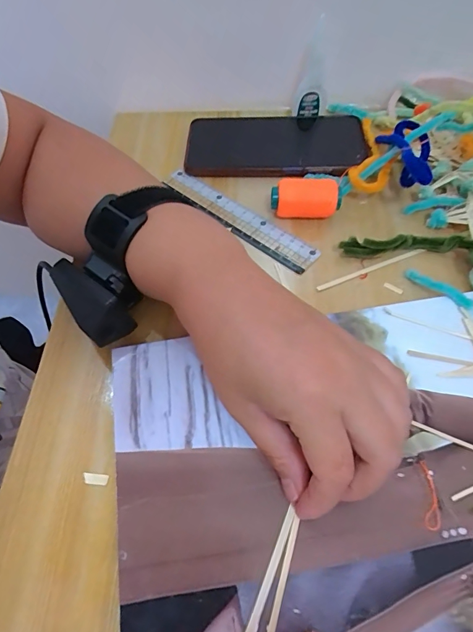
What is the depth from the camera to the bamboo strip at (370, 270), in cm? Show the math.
Edges: (316, 290), (421, 249)
Physical size across the line of sight: about 8.5 cm
Apparent size = sqrt((421 - 316)^2 + (290 - 249)^2) = 113 px
Focal length: about 390 px
Depth = focal length * physical size / apparent size = 390 * 8.5 / 113 = 29.3 cm
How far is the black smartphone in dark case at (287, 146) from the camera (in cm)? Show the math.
Edges: (185, 149), (367, 145)
Physical size across the line of sight: about 17.5 cm
Apparent size = sqrt((367 - 185)^2 + (149 - 145)^2) = 182 px
Depth = focal length * physical size / apparent size = 390 * 17.5 / 182 = 37.5 cm
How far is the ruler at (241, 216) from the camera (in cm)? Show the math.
Edges: (168, 178), (312, 264)
Physical size across the line of sight: about 14.3 cm
Apparent size = sqrt((312 - 168)^2 + (264 - 178)^2) = 168 px
Depth = focal length * physical size / apparent size = 390 * 14.3 / 168 = 33.2 cm
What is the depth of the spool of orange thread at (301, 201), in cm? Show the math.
Edges: (272, 198), (338, 198)
Physical size across the line of sight: about 5.5 cm
Apparent size = 338 - 272 = 66 px
Depth = focal length * physical size / apparent size = 390 * 5.5 / 66 = 32.5 cm
